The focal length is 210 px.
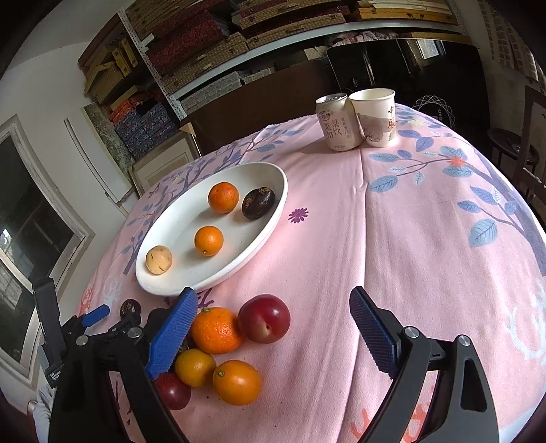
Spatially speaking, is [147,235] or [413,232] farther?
[147,235]

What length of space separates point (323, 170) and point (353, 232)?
0.439 feet

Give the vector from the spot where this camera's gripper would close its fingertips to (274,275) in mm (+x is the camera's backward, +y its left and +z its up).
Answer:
(-77, 1, -6)

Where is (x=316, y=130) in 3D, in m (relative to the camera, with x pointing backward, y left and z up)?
(-0.416, -0.093, 0.225)

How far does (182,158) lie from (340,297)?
4.239 feet

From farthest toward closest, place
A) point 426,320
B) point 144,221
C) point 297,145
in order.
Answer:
point 144,221, point 297,145, point 426,320

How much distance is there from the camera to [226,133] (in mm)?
1100

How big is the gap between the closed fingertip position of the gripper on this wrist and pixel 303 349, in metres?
0.059

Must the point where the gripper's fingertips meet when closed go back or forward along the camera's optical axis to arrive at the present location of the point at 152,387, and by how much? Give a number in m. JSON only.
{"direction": "back", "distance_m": 0.088}

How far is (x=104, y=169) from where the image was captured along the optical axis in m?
1.093

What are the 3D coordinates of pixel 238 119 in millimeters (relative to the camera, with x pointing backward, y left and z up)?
(-1044, 200, 631)

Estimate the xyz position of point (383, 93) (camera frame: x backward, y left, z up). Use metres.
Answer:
(-0.237, -0.167, 0.213)

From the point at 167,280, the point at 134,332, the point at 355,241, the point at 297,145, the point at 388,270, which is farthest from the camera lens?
the point at 297,145

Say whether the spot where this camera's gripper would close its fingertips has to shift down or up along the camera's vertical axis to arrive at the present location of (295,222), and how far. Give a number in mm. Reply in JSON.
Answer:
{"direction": "up", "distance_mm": 48}

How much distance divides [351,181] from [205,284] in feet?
0.690

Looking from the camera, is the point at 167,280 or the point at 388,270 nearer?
the point at 388,270

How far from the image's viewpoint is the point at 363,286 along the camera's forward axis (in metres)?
0.157

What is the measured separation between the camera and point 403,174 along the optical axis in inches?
8.53

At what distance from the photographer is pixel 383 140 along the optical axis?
0.879 feet

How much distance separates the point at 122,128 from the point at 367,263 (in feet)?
5.848

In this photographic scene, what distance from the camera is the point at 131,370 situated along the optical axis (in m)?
0.045

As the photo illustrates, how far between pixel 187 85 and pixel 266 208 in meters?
1.159

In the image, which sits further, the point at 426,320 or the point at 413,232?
the point at 413,232

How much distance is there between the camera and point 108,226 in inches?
44.22

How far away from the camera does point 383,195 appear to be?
0.212 m

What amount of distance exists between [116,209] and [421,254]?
5.426 feet

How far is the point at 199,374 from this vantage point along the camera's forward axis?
0.131 metres
